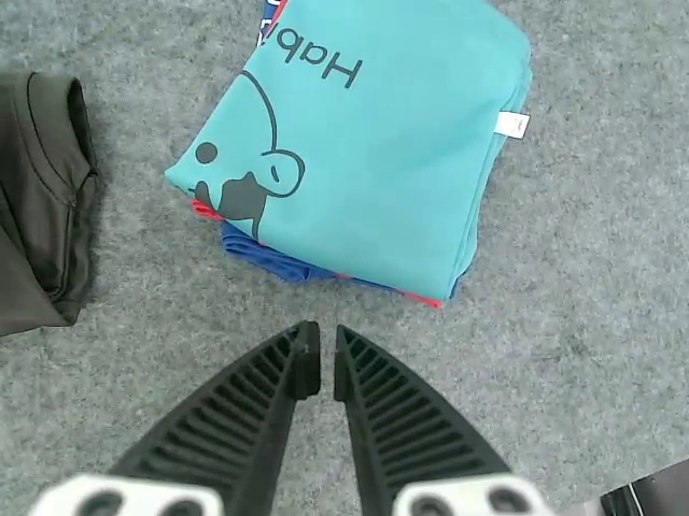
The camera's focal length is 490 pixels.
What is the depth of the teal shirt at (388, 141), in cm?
24.1
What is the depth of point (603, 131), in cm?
34.8
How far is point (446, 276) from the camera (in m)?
0.227
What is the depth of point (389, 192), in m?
0.231
